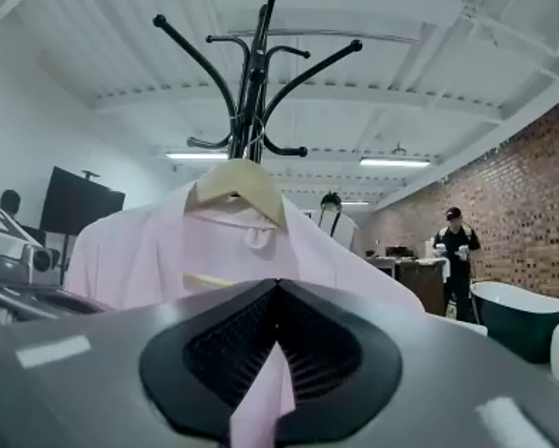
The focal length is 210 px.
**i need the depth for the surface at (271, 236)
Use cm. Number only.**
24.0

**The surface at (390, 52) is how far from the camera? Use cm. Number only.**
144.6

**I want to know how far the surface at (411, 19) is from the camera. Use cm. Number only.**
85.0

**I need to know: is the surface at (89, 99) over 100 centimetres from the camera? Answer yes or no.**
yes

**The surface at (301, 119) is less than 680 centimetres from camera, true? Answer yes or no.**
yes

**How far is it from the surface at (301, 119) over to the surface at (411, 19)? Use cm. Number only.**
197.5

